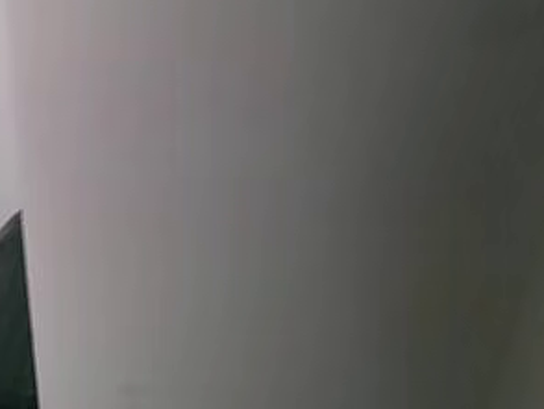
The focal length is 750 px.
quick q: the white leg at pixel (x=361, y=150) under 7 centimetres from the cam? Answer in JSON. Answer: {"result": true}
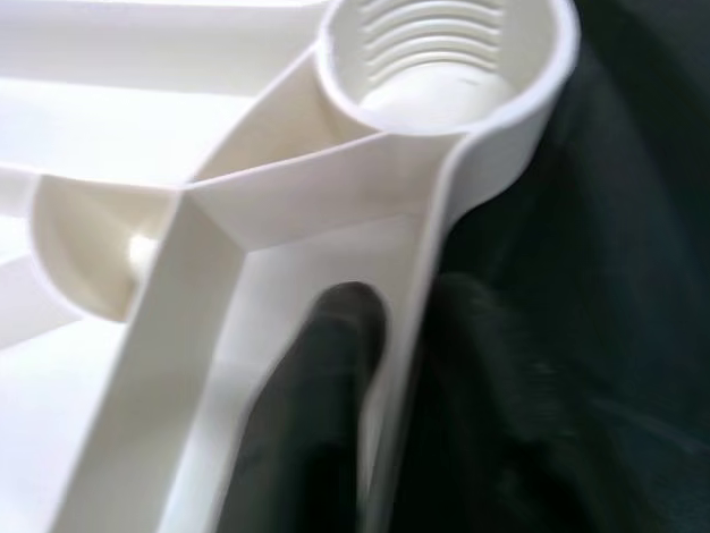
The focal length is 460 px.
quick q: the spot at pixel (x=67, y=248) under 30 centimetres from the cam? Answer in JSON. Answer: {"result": true}
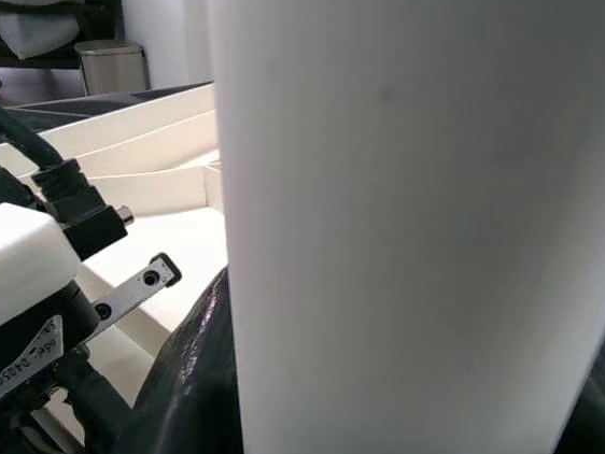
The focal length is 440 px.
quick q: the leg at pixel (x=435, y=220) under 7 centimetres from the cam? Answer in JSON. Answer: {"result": true}
